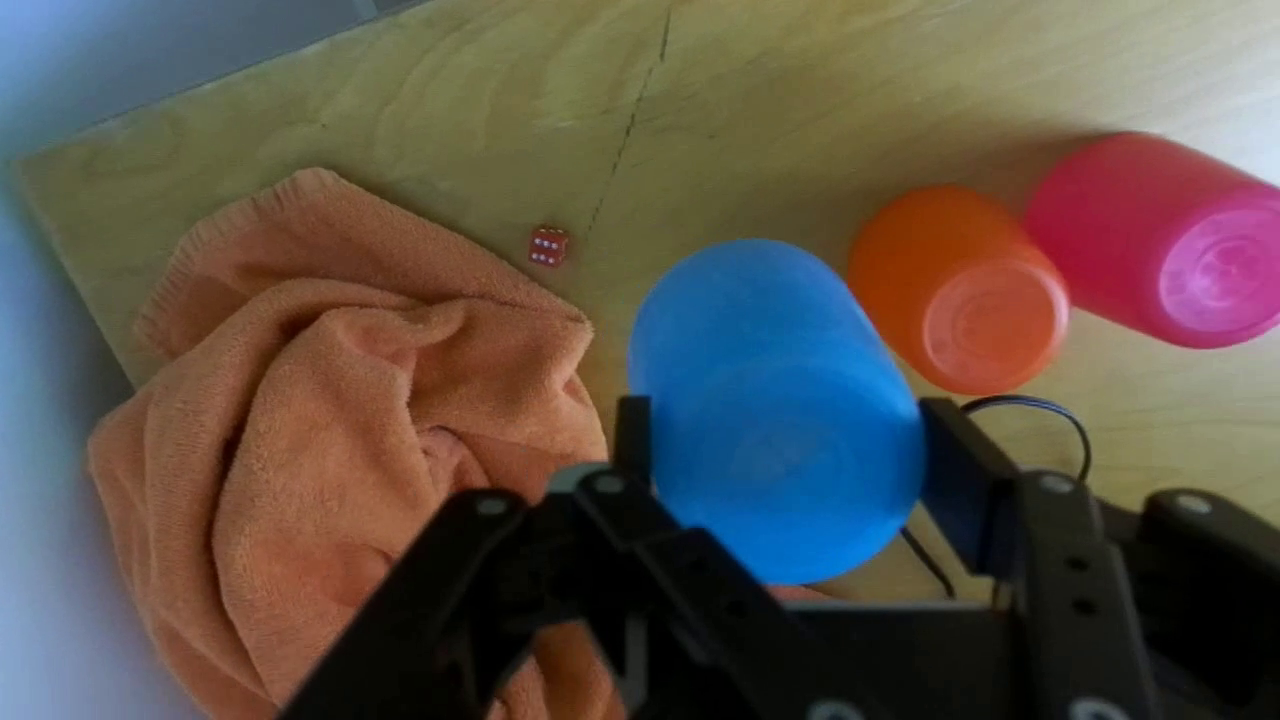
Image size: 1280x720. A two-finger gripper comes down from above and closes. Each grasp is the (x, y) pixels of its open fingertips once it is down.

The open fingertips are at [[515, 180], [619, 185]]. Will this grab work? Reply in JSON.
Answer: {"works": false, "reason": "misses"}

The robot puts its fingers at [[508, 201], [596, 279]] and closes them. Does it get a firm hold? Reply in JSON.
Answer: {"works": true}

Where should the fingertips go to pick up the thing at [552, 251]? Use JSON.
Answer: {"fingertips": [[513, 237], [589, 246]]}

